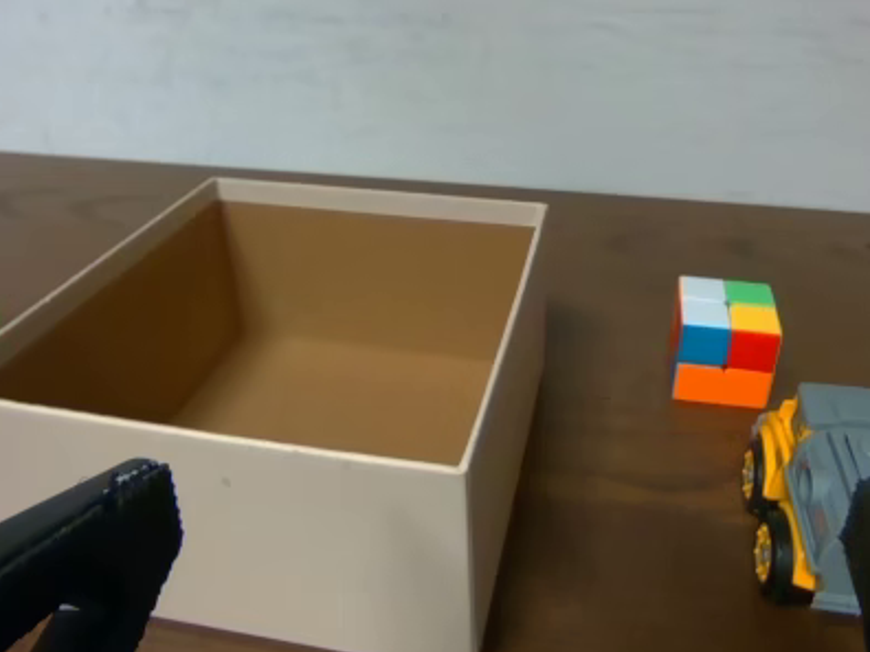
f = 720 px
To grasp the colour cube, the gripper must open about 5 centimeters.
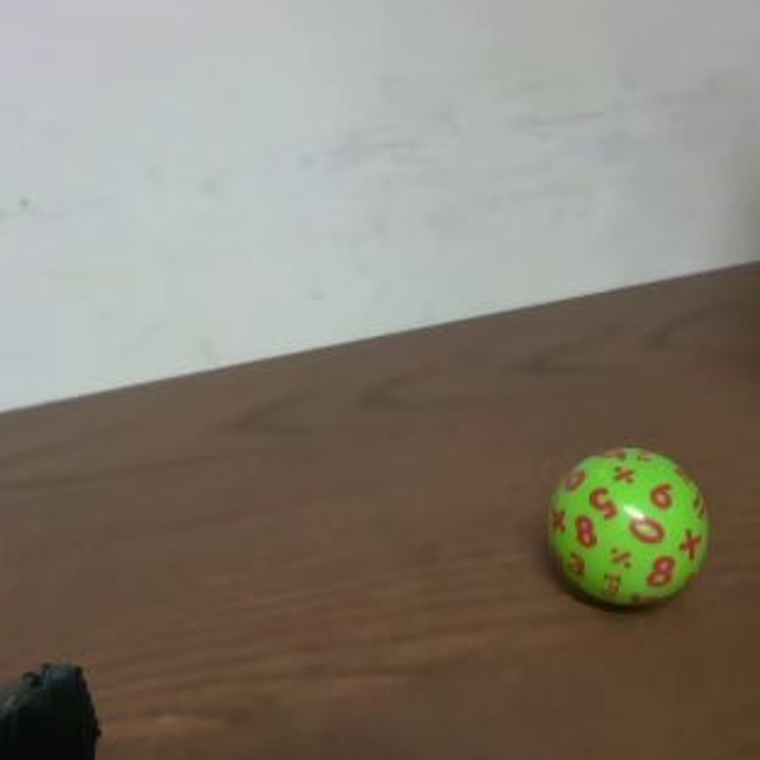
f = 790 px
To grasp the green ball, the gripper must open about 6 centimeters.
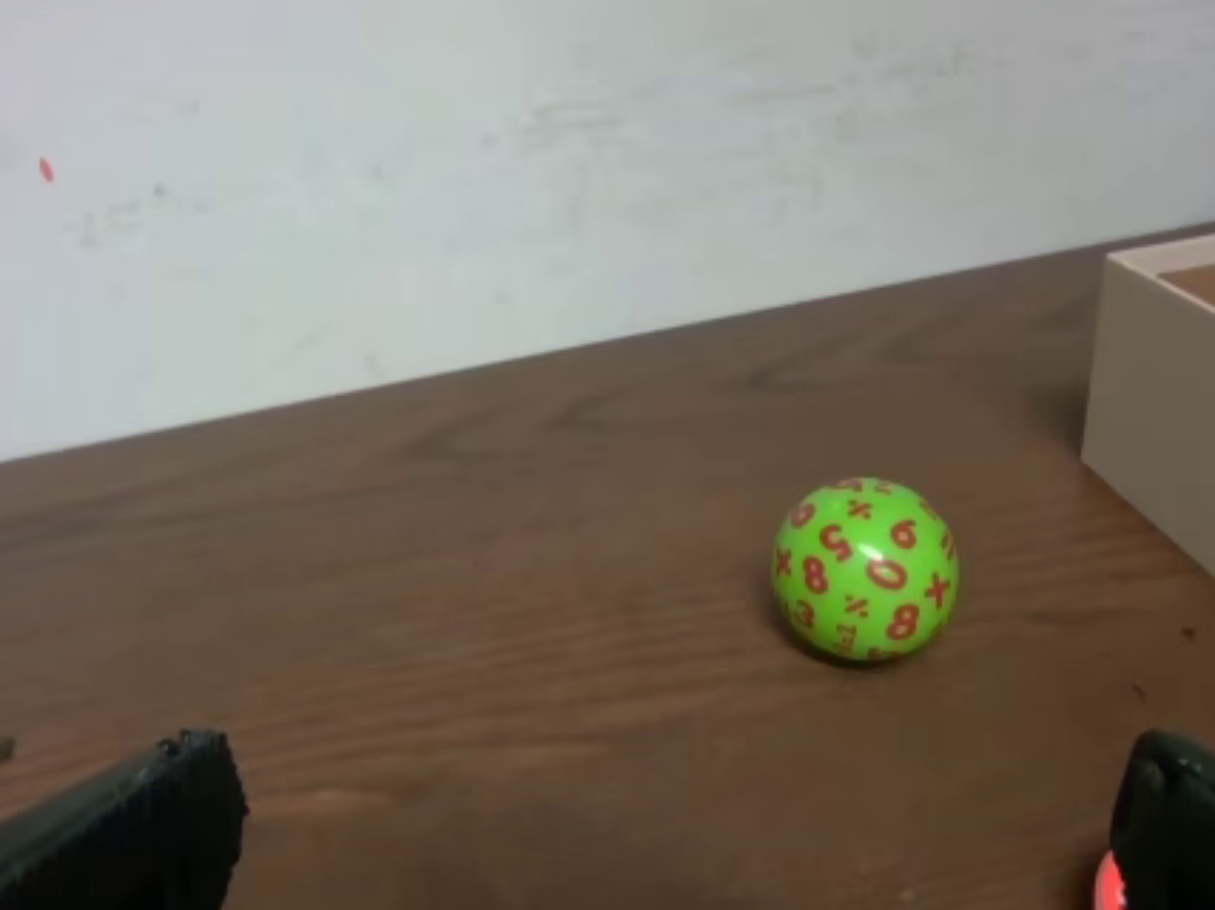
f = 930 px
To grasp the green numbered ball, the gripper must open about 6 centimeters.
